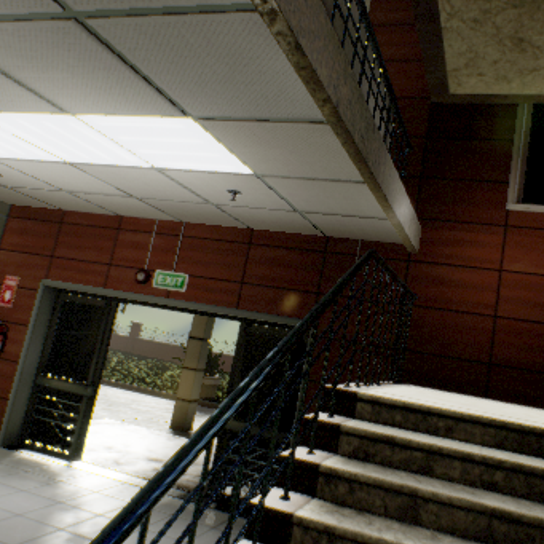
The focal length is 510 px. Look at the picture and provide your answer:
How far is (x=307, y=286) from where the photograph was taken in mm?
6065

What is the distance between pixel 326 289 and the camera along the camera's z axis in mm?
5961

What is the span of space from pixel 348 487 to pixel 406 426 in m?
0.67

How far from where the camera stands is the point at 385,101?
453 centimetres

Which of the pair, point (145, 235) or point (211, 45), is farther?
point (145, 235)

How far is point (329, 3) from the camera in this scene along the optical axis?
332cm

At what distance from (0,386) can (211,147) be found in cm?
550

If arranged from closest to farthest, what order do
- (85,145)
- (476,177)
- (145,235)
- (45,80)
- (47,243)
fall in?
1. (45,80)
2. (85,145)
3. (476,177)
4. (145,235)
5. (47,243)

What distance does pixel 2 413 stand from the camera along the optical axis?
747 cm

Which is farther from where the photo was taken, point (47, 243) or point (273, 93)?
point (47, 243)

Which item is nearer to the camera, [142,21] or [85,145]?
[142,21]

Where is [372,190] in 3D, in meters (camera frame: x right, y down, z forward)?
(0.78, -0.62, 3.78)

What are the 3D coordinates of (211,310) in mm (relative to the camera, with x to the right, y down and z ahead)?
(-707, 467, 6487)

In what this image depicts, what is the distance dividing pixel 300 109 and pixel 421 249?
3.17 meters

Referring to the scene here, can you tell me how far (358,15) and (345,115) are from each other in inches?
64.2

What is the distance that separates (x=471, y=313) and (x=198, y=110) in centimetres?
358

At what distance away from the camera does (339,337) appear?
5788 mm

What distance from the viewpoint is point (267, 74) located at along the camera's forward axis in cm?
261

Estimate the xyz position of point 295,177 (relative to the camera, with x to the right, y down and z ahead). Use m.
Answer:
(0.22, -0.77, 4.17)

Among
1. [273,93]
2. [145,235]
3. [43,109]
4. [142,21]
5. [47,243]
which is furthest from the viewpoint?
[47,243]

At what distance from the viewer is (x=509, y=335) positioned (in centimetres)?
505

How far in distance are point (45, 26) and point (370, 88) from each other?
7.86 ft

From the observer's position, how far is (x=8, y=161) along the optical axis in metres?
5.57
